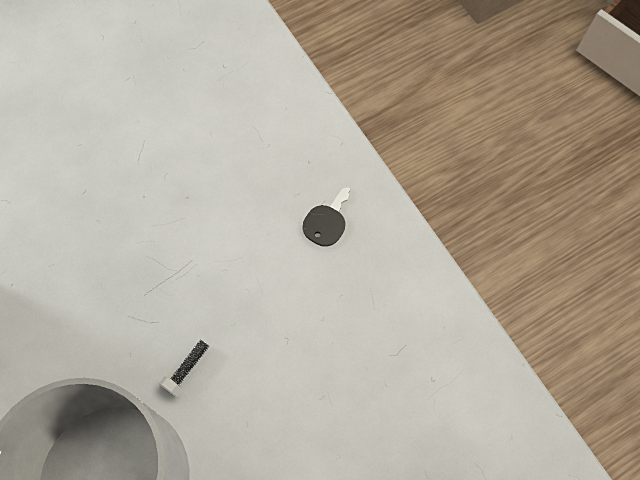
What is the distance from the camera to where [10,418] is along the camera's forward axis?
0.357 m

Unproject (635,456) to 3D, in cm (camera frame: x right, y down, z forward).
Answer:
(45.4, 31.1, 105.9)

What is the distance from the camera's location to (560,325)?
112.8 cm

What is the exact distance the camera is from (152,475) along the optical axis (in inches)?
16.57

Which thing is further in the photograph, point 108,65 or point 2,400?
point 108,65

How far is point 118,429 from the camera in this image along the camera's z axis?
0.430 meters

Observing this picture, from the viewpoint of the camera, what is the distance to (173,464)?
375 mm

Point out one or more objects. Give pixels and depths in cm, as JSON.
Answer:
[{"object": "bolt", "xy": [184, 369], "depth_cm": 43.8}]

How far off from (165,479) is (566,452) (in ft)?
0.766

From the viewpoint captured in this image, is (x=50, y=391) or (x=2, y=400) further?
(x=2, y=400)

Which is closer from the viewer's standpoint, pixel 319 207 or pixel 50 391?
pixel 50 391

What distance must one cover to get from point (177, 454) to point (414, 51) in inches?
41.14

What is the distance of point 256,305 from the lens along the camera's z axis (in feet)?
1.518

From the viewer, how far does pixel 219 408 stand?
0.439m

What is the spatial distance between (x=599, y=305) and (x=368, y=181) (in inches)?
30.40

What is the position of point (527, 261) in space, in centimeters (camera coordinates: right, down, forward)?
(32.8, 3.4, 116.5)

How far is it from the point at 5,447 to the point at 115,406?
7.5cm

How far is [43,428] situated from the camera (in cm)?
40.0
